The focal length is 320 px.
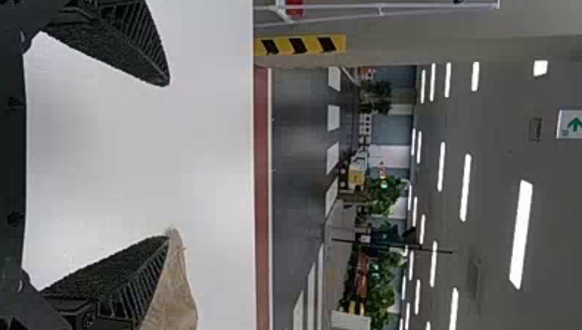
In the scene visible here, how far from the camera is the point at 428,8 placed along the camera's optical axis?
63.48 inches

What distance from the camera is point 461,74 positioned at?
257.85 inches

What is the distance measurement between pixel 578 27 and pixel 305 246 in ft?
13.49

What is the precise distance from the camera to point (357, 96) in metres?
9.90

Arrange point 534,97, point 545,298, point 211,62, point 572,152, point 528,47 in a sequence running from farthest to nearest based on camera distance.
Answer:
1. point 534,97
2. point 545,298
3. point 572,152
4. point 528,47
5. point 211,62

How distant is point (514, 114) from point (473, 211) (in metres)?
2.09

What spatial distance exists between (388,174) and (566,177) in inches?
267.97

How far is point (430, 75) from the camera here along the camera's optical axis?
27.706 ft

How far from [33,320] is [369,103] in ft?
33.52

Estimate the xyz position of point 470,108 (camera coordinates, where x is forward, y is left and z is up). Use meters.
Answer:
(5.947, -3.392, 1.071)

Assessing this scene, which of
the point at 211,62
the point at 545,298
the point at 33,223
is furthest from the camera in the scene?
the point at 545,298

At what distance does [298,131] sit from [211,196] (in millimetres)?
3807

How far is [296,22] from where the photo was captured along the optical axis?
1.93m

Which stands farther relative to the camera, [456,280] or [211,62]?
[456,280]

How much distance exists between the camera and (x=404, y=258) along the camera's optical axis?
31.007 feet

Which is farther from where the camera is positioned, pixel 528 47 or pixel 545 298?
pixel 545 298

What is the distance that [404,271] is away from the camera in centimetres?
934.9

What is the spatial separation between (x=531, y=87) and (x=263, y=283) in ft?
12.17

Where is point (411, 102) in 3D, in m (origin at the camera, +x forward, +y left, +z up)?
(9.420, -3.593, 1.864)

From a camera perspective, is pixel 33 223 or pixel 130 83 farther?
pixel 130 83

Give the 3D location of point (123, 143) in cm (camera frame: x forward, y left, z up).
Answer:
(29.0, 15.3, 1.9)

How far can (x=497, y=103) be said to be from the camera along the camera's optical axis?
15.166ft

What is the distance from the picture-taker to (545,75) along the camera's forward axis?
3.29 m
